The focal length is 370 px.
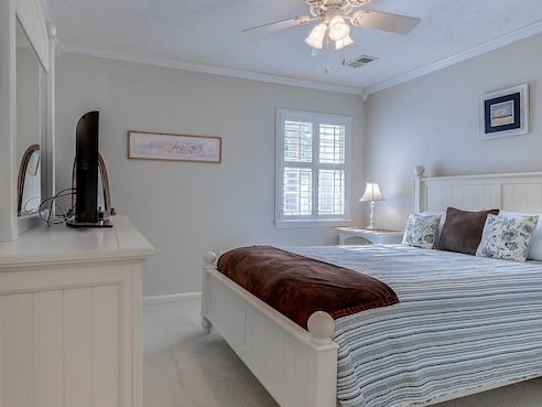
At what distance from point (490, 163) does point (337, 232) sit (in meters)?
1.89

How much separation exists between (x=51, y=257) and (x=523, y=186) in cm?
348

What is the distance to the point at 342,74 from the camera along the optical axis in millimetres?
4364

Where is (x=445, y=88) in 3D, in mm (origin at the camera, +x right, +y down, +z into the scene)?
(1810, -1190, 3968)

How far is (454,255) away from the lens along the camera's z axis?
290 cm

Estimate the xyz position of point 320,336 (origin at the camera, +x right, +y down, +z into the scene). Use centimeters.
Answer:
(20, 55, 153)

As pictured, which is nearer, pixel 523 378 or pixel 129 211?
pixel 523 378

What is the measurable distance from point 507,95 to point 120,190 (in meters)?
3.72

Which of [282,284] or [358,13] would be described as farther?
[358,13]

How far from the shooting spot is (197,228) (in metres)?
4.09

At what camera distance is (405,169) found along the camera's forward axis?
445cm

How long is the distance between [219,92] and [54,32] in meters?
2.18

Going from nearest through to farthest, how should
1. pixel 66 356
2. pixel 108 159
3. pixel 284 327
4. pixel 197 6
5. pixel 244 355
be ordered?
pixel 66 356 → pixel 284 327 → pixel 244 355 → pixel 197 6 → pixel 108 159

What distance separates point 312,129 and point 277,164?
677mm

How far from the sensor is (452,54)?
3771mm

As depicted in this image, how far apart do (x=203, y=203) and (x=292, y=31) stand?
6.44ft

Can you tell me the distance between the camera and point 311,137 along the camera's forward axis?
4.69 metres

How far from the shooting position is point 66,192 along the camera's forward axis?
11.2 ft

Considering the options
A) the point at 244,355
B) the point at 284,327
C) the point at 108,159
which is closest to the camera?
the point at 284,327

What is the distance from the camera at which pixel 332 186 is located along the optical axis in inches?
190

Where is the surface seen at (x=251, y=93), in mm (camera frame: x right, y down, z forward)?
(-229, -1278, 4332)

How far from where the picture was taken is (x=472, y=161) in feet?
12.2

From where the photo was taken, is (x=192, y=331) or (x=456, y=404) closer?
(x=456, y=404)
